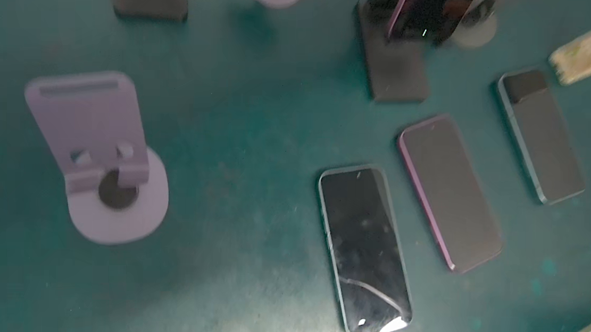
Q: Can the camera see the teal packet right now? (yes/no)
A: No.
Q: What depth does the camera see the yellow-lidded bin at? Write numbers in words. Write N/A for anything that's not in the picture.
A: N/A
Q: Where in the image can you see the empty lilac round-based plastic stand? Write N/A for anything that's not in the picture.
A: (x=93, y=151)
